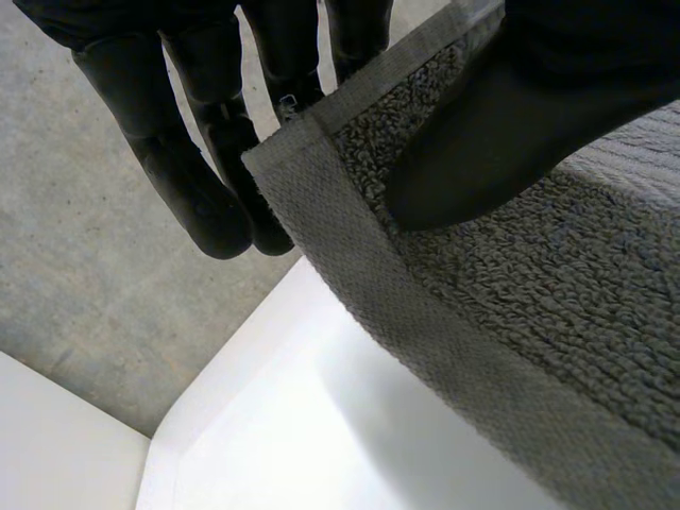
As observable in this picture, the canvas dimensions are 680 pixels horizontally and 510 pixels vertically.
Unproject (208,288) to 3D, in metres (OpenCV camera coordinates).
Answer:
(-0.164, 0.037, 0.518)

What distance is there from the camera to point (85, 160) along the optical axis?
1.500 ft

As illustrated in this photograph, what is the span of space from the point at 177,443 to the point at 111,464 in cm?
8.4

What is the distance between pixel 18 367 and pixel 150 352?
132 mm

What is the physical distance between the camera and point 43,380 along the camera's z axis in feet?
1.512

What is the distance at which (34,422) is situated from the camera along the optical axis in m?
0.409

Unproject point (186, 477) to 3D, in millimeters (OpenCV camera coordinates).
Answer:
(-124, 176, 333)

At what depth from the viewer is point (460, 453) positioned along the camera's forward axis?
0.529 ft

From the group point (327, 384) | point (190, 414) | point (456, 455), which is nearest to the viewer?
point (456, 455)

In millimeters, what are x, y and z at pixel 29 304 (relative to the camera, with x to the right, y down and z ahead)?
(-348, 51, 461)

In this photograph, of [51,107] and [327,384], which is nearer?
[327,384]

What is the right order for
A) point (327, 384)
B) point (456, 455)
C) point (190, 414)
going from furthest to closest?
point (190, 414) → point (327, 384) → point (456, 455)

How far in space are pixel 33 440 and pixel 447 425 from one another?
413mm

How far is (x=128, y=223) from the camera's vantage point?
0.479 metres

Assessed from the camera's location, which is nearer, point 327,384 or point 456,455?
point 456,455

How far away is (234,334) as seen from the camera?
21.03 inches

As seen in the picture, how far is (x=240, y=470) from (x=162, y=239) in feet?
1.010

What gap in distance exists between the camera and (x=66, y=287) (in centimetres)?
47.0

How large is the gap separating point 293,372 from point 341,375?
68 mm

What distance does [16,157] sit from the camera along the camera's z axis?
438 millimetres

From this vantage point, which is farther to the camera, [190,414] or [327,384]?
[190,414]

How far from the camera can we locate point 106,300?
0.485 metres

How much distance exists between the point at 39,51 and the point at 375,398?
0.487 metres
